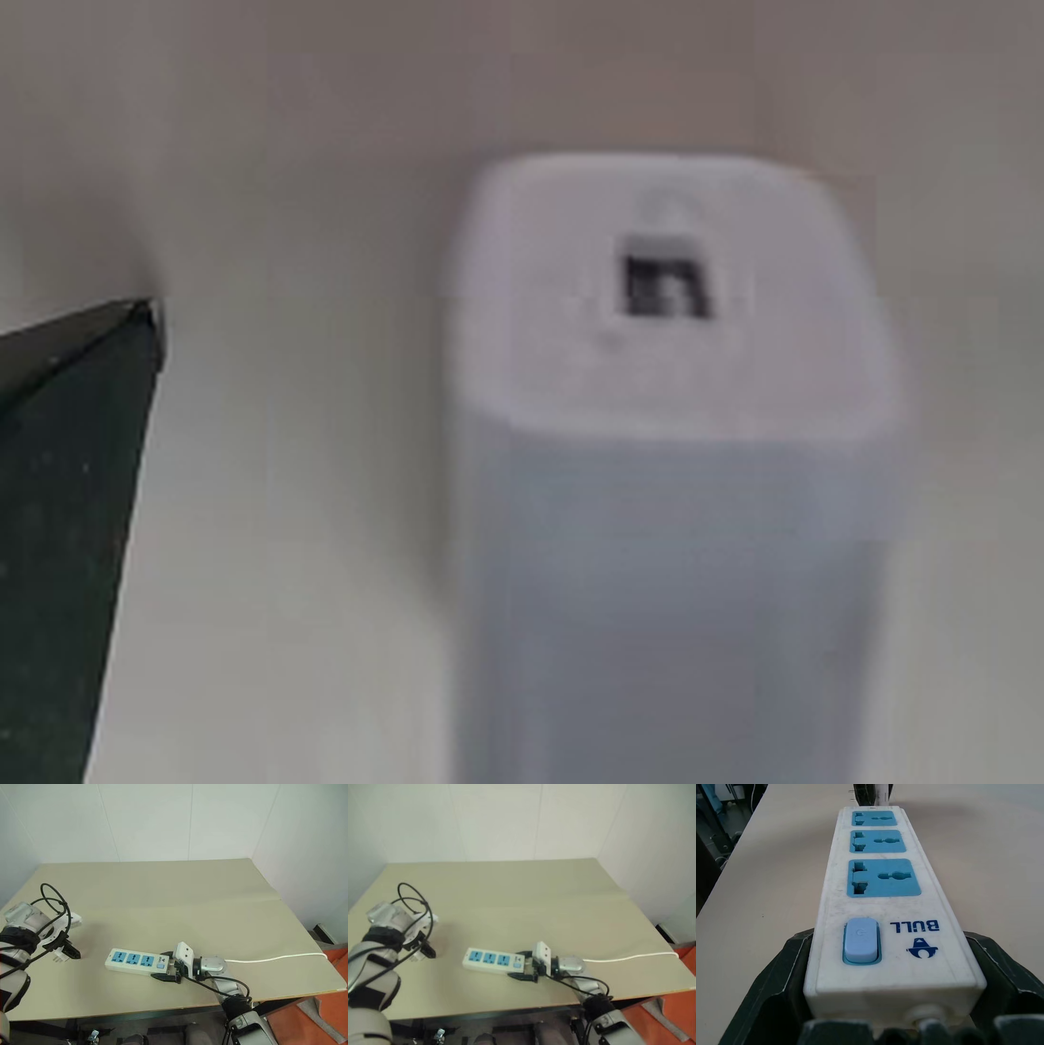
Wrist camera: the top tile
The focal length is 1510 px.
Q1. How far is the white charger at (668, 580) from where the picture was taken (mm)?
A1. 80 mm

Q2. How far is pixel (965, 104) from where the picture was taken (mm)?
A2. 98 mm

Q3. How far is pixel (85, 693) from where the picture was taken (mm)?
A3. 88 mm

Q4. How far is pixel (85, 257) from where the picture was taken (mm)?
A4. 103 mm

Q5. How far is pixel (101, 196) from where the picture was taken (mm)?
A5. 101 mm

